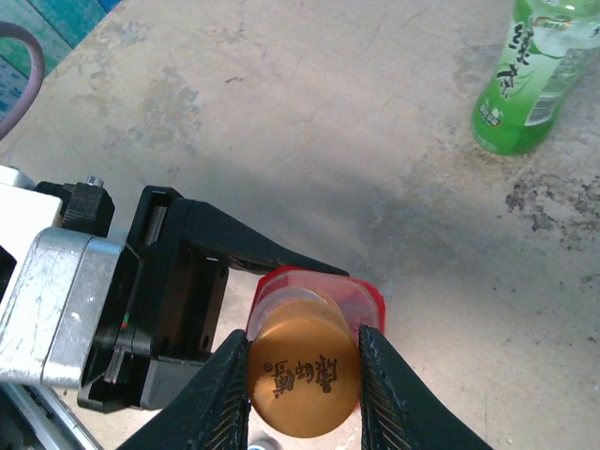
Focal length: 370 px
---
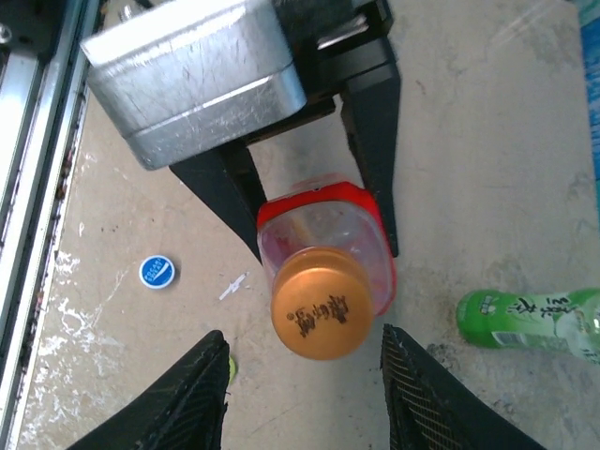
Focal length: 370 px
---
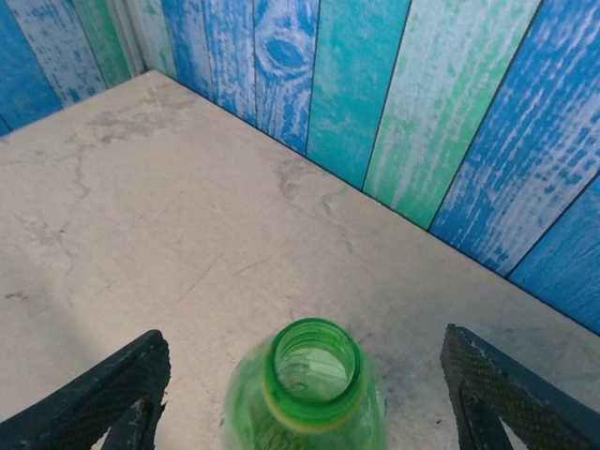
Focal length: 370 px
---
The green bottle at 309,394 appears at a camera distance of 4 in.
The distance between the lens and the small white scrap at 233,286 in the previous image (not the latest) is 14 in.
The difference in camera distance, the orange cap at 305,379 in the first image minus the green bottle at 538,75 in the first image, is -6 in.
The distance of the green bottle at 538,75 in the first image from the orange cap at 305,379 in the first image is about 11 in.
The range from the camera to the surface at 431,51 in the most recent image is 12 in.
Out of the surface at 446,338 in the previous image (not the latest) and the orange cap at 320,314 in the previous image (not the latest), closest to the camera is the orange cap at 320,314 in the previous image (not the latest).
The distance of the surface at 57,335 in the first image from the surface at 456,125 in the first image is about 14 in.
